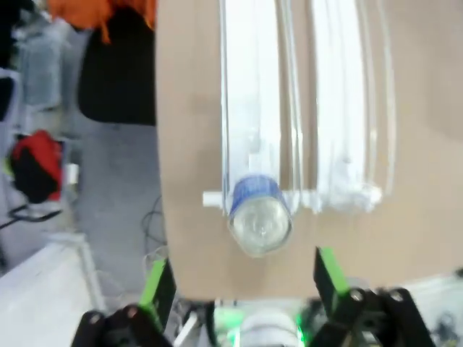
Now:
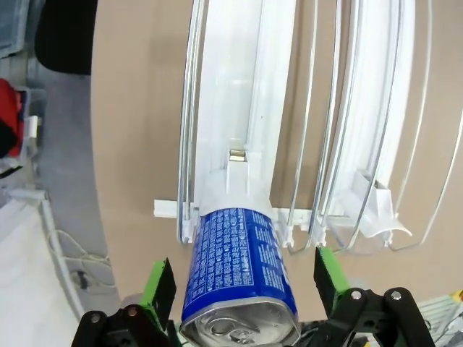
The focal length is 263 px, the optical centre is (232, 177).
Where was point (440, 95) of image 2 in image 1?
[393, 98]
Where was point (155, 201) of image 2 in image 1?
[204, 193]
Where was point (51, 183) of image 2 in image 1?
[90, 227]
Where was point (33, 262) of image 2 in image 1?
[73, 300]
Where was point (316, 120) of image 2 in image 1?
[303, 130]
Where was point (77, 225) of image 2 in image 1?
[115, 265]
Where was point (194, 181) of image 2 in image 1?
[229, 178]
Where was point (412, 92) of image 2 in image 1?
[369, 101]
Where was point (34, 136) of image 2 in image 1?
[73, 182]
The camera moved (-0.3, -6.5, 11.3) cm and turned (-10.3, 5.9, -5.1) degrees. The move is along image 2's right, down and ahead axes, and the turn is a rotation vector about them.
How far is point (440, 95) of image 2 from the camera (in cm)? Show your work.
In image 1: (393, 98)
Lens distortion: too large to triangulate
Estimated depth ≈ 19.6 cm
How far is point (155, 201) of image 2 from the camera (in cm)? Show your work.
In image 1: (204, 193)
Lens distortion: small
With the camera's turn undone = (204, 193) rotated by (10.3, -5.9, 5.1) degrees = (177, 142)
Parallax in y = 142 - 201 = -59 px
Pixels from centre = 142 - 177 = -35 px
Depth = (focal length · move down - pixels from centre · move ahead) / parallax = (263 · (-6.5) - (-35) · 11.3) / (-59) = (-1709.5 - (-395.5)) / (-59) = -1314 / (-59) = 22.3 cm
